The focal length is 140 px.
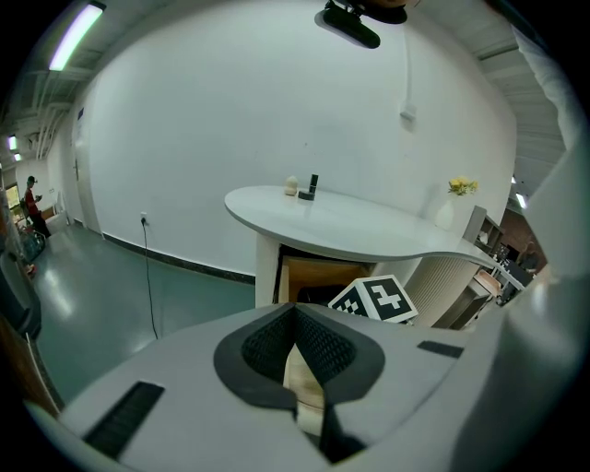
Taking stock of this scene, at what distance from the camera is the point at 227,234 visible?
0.826 meters

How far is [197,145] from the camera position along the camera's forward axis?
1.972ft

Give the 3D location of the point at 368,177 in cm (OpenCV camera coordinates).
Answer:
(40.1, -31.8, 66.8)

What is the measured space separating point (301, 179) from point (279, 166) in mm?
130

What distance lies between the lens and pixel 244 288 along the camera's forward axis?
0.946m

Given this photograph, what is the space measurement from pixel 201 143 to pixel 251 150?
30.2 centimetres

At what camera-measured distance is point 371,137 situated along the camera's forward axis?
1.918ft

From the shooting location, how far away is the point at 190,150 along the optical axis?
0.611 m

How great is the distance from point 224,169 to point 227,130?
8.13 inches

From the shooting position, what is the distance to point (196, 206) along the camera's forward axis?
75.1 cm

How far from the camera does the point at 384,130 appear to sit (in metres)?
0.561

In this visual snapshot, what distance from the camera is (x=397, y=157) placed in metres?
0.614

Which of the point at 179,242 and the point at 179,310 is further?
the point at 179,242

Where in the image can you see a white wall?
[230,111]

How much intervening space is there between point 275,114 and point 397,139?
671 mm

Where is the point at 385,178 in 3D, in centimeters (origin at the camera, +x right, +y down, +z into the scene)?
(51.3, -32.4, 66.4)

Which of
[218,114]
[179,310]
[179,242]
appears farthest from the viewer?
[179,242]

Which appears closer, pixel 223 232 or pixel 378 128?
pixel 378 128
